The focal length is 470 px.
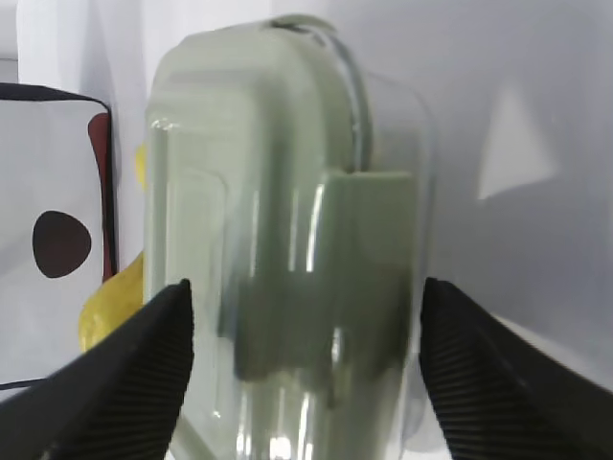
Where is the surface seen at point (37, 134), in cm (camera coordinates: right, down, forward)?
(-20.7, -6.0, 36.3)

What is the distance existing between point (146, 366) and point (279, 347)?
0.028 metres

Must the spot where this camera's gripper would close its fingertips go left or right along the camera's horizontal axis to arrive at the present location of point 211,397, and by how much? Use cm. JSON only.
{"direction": "left", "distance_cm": 2.6}

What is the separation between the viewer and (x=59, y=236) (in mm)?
369

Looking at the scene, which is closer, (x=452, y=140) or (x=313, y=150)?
(x=313, y=150)

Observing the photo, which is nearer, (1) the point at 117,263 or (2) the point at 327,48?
(2) the point at 327,48

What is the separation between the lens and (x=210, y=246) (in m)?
0.124

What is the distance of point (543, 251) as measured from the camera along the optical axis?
0.115 meters

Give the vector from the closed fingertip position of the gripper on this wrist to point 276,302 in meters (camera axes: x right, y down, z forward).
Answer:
(-0.006, -0.006, -0.019)

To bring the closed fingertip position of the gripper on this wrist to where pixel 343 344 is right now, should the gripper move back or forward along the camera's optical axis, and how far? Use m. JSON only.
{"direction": "back", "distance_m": 0.022}

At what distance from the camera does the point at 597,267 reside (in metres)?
0.105

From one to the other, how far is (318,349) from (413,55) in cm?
9.3

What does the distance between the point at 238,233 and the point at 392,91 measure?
74 millimetres

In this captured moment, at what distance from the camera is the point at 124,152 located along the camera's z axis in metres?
0.375

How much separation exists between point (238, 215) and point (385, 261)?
3.5cm

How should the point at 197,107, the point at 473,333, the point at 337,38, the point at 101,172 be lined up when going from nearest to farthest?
the point at 473,333, the point at 197,107, the point at 337,38, the point at 101,172

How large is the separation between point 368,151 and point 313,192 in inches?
0.56

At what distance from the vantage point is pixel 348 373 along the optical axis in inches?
3.97

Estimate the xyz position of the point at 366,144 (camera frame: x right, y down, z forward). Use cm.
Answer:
(1.2, -1.4, 9.5)

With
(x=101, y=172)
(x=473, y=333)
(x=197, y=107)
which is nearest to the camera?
(x=473, y=333)

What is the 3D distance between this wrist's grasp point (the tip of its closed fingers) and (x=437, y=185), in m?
0.054

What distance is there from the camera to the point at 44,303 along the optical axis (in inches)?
14.63

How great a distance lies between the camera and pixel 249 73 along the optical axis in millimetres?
105

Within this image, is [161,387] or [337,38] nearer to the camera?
[161,387]

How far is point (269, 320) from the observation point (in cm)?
10.3

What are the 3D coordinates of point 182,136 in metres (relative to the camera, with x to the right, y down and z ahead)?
(-0.036, -0.022, 0.134)

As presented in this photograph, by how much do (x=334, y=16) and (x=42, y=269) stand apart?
312 millimetres
